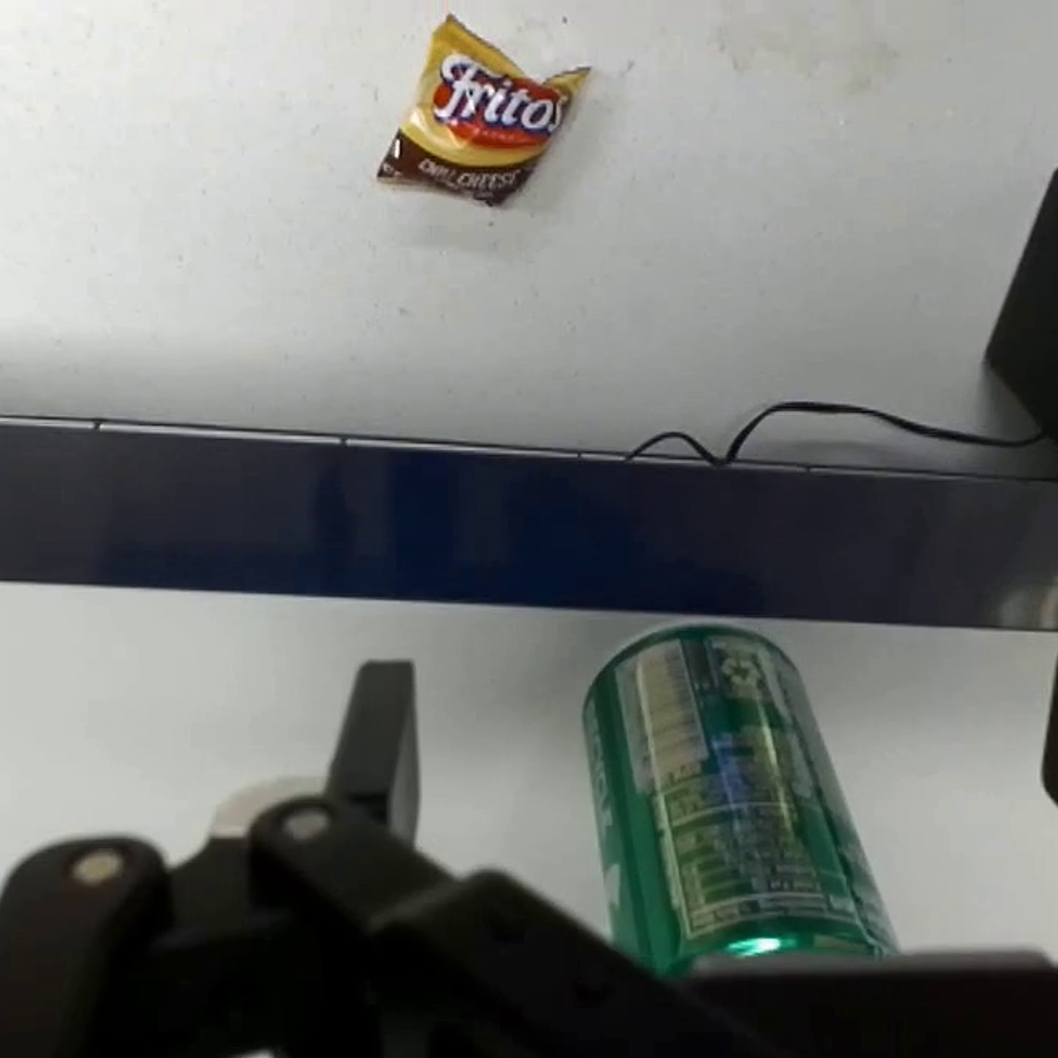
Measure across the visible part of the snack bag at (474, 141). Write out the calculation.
True size ~ 9.6 cm
Edges: (454, 192), (508, 59)
Size in the image = sqrt((508 - 454)**2 + (192 - 59)**2) = 144 px
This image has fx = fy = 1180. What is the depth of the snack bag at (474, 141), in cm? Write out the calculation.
Depth = focal length * true size / size in the image = 1180 * 9.6 / 144 = 78.7 cm
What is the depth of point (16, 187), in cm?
85.9
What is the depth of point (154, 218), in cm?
87.6
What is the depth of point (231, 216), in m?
0.88
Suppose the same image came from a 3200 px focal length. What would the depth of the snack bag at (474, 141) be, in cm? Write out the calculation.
Depth = focal length * true size / size in the image = 3200 * 9.6 / 144 = 213.3 cm
